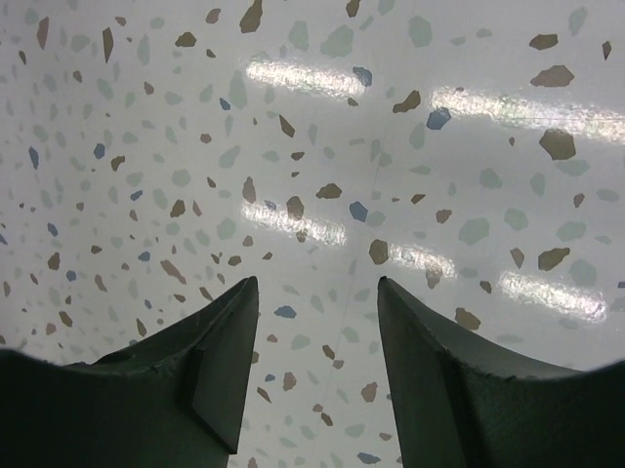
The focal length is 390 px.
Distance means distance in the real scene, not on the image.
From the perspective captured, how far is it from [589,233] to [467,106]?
10.7cm

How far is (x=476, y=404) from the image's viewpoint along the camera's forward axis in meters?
0.056

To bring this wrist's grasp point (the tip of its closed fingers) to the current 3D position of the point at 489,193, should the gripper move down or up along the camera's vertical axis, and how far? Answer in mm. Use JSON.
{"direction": "up", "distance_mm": 48}

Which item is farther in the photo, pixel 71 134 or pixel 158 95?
pixel 71 134

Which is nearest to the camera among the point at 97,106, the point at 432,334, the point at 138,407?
the point at 138,407

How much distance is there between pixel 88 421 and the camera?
4.7 centimetres

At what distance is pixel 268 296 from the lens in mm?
323

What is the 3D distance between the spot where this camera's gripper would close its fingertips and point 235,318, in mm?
48

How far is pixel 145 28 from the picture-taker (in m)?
0.299

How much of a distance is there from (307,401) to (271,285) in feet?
0.359

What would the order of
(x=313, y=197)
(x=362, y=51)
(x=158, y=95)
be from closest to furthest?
(x=362, y=51) < (x=313, y=197) < (x=158, y=95)

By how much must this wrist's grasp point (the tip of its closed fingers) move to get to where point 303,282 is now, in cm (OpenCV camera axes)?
(-1.2, 1.6, 15.8)

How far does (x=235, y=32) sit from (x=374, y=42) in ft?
0.337

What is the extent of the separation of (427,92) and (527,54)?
5.8 cm

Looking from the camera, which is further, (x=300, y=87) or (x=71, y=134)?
(x=71, y=134)

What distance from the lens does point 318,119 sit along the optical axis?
270mm

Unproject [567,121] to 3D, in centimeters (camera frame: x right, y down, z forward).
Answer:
(14.4, -6.9, 22.0)

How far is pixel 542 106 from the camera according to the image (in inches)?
8.76

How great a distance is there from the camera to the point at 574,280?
240 millimetres

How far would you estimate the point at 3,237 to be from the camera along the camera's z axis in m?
0.425

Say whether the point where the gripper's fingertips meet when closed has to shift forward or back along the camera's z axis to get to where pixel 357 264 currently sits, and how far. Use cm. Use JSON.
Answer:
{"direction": "forward", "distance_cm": 13.8}

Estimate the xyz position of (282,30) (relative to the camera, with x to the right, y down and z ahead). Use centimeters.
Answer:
(-2.6, -14.5, 26.3)

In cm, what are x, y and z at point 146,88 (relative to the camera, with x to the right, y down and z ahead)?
(-14.2, -12.5, 31.2)

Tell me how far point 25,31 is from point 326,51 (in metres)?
0.287

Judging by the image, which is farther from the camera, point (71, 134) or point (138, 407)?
point (71, 134)

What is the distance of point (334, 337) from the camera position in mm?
310

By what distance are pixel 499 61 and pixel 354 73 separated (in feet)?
0.289
